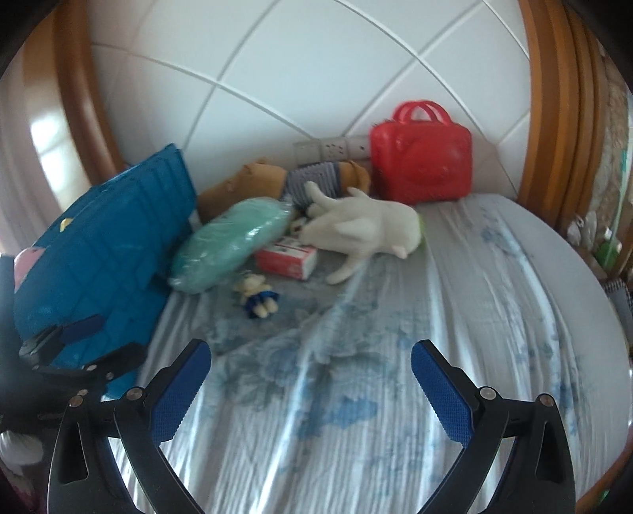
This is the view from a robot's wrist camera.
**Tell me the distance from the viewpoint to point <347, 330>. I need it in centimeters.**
40cm

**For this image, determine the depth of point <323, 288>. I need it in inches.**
19in

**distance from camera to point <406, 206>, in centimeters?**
48cm

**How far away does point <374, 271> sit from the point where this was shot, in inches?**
19in

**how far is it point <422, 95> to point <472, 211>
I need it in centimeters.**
38cm

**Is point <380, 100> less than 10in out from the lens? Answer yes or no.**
no

